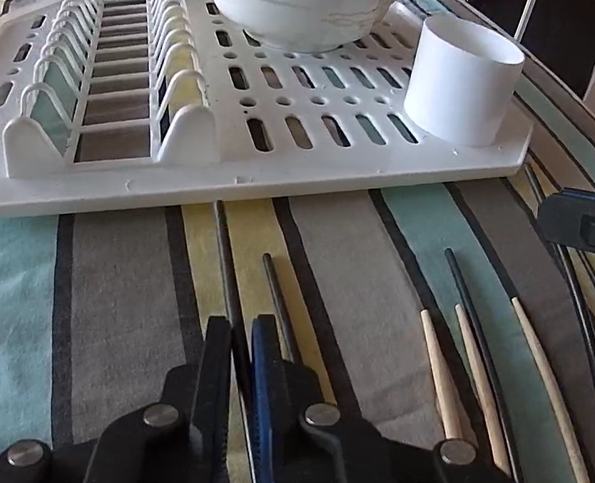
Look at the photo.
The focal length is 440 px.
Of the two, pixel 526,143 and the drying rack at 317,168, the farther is pixel 526,143.
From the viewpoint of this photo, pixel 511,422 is 15.7 centimeters away.
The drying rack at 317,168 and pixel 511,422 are 15.1 centimeters apart.
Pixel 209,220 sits 19.6 centimeters from the camera.
